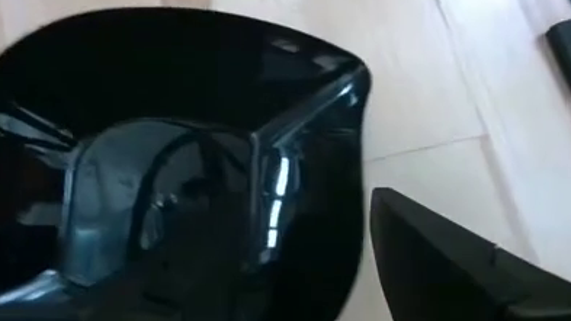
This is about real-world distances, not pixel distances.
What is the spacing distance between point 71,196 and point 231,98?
4.3 centimetres

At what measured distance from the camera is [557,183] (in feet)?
0.48

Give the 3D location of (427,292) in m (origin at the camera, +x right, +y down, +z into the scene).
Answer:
(0.023, 0.022, 0.080)

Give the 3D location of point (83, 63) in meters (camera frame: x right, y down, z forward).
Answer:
(-0.050, -0.024, 0.112)

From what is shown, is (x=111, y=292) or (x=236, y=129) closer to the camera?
(x=111, y=292)

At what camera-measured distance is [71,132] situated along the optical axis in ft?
0.35

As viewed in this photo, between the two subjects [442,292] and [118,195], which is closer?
[442,292]

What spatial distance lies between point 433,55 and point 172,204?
9.6cm

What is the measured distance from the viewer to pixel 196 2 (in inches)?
5.42

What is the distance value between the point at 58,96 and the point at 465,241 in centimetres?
9.4

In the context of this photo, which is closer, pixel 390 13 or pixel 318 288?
pixel 318 288

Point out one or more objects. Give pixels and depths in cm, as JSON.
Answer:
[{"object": "glossy black plate", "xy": [32, 154], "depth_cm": 10.7}]

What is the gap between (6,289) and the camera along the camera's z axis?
0.331 feet

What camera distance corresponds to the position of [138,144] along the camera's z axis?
10.8 centimetres

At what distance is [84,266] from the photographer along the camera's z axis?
10.2cm

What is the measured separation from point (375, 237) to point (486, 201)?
0.174 ft

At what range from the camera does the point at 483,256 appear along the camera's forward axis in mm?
74

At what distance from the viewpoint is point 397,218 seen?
0.299 ft
